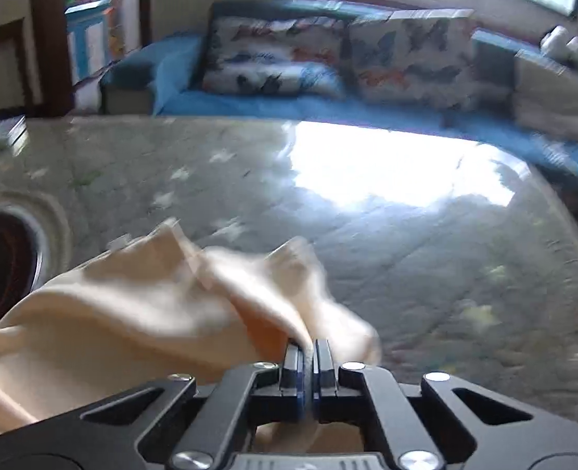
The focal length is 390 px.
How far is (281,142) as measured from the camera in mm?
418

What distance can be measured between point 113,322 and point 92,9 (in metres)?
3.435

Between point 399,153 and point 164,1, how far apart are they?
1923 millimetres

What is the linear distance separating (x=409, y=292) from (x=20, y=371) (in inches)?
9.39

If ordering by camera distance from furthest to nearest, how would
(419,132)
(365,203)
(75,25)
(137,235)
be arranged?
(75,25) > (419,132) > (365,203) > (137,235)

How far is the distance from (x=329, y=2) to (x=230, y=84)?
0.781 m

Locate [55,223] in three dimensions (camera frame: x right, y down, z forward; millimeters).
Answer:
(-203, -13, 294)

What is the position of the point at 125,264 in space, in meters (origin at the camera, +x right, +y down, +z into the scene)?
(-0.093, 0.016, 0.208)

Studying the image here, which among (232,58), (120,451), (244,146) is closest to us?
(120,451)

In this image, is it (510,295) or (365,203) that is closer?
(510,295)

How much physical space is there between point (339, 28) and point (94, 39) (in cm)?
244.9

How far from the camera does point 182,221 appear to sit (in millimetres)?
297

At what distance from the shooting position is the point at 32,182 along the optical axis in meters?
0.345

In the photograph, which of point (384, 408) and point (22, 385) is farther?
point (22, 385)

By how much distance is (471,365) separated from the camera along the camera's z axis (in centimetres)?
20.3

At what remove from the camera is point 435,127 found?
54.28 inches

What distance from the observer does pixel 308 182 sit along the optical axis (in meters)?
0.351

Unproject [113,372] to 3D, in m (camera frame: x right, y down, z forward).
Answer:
(-0.082, 0.062, 0.159)

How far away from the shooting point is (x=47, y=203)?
0.316 metres

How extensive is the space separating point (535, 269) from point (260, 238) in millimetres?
225

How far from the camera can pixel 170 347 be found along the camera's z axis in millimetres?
165

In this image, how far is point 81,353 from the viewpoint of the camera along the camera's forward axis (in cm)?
16.3

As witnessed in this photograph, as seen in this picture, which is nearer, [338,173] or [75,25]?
[338,173]
